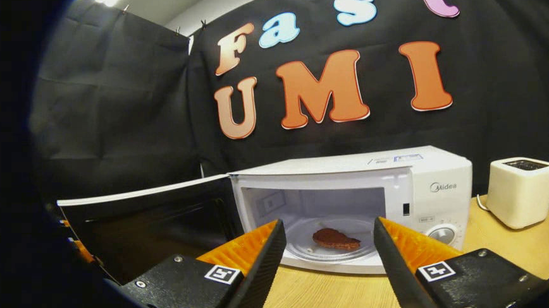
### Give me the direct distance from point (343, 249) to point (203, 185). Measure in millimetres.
~303 mm

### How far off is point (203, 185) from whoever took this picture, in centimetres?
~34.5 cm

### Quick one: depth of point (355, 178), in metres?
~0.259 m

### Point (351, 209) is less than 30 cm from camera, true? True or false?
false

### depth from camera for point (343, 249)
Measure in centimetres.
~35.3 cm

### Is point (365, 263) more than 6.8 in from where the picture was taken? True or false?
true

